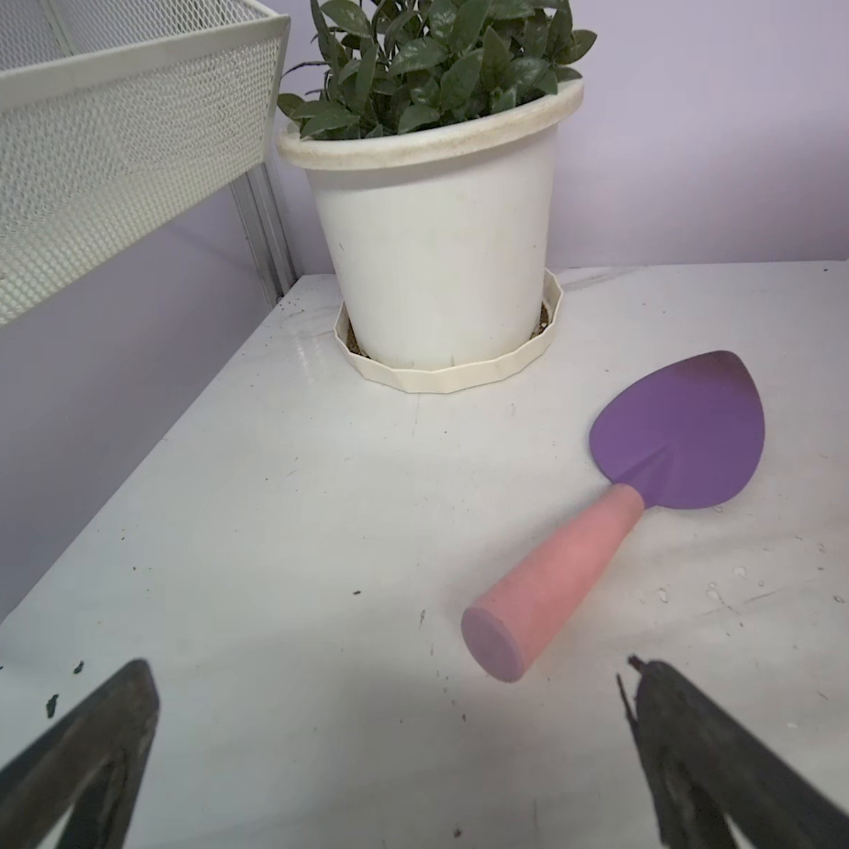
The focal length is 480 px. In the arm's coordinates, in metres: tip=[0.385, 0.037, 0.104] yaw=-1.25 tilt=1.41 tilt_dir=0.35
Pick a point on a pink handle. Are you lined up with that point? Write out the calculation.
Pink handle: at (516, 617)
Where the gripper would land if lowered vertically: (447, 833)
Offset right in the image: about 0.029 m
Offset up in the image: about 0.043 m
Image right, in the arm's axes = (cos(yaw), sin(yaw)) = (cos(-1.25), sin(-1.25)) = (0.315, -0.949)
Image up, in the arm's axes = (-sin(yaw), cos(yaw)) = (0.949, 0.315)
Move = offset right * image right + offset up * image up = 0.029 * (0.315, -0.949) + 0.043 * (0.949, 0.315) = (0.050, -0.014) m
Target = tip + move = (0.385, 0.037) + (0.050, -0.014) = (0.435, 0.023) m
Length of the move = sqrt(0.050^2 + (-0.014)^2) = 0.052 m
Lined up (within 0.02 m)? 0.052 >= 0.02, so no
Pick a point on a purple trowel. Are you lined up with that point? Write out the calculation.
Purple trowel: at (676, 437)
Where the gripper would land if lowered vertically: (447, 833)
Offset right in the image: about 0.125 m
Offset up in the image: about 0.140 m
Image right, in the arm's axes = (cos(yaw), sin(yaw)) = (cos(-1.25), sin(-1.25)) = (0.315, -0.949)
Image up, in the arm's axes = (-sin(yaw), cos(yaw)) = (0.949, 0.315)
Move = offset right * image right + offset up * image up = 0.125 * (0.315, -0.949) + 0.140 * (0.949, 0.315) = (0.172, -0.075) m
Target = tip + move = (0.385, 0.037) + (0.172, -0.075) = (0.557, -0.038) m
Length of the move = sqrt(0.172^2 + (-0.075)^2) = 0.188 m
Lined up (within 0.02 m)? 0.188 >= 0.02, so no
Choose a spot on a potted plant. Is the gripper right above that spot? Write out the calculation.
Potted plant: at (422, 139)
Where the gripper would land if lowered vertically: (447, 833)
Offset right in the image: about 0.016 m, ignoring height (the point only appears left of the landing spot because of the viewpoint)
Offset up in the image: about 0.184 m
Image right, in the arm's axes = (cos(yaw), sin(yaw)) = (cos(-1.25), sin(-1.25)) = (0.315, -0.949)
Image up, in the arm's axes = (-sin(yaw), cos(yaw)) = (0.949, 0.315)
Move = offset right * image right + offset up * image up = 0.016 * (0.315, -0.949) + 0.184 * (0.949, 0.315) = (0.180, 0.043) m
Target = tip + move = (0.385, 0.037) + (0.180, 0.043) = (0.565, 0.080) m
Length of the move = sqrt(0.180^2 + 0.043^2) = 0.185 m
Lined up (within 0.02 m)? 0.185 >= 0.02, so no
